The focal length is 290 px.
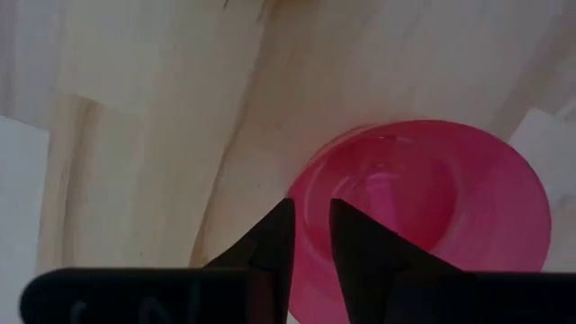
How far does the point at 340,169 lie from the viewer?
0.151 metres

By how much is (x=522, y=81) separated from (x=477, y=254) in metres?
0.092

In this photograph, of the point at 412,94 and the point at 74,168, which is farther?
the point at 74,168

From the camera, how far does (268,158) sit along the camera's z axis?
154mm

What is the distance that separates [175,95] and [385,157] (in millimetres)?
111

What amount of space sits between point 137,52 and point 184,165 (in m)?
0.060

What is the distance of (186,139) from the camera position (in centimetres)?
15.3

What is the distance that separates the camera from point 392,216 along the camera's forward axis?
0.511 ft

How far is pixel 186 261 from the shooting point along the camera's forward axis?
0.582 ft

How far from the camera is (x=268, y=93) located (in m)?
0.143

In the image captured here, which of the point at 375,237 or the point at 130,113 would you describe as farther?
the point at 130,113

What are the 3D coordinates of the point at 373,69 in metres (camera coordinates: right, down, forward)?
(0.039, -0.045, 0.138)

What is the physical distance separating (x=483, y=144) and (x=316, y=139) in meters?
0.084

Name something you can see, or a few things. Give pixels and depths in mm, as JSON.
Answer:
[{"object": "pink-red bowl", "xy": [432, 198], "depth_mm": 153}]

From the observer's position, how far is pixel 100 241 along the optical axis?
0.176m

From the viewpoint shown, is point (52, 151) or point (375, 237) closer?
point (375, 237)

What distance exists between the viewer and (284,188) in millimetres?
159

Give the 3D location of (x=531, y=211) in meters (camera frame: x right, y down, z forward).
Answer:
(0.129, 0.024, 0.154)
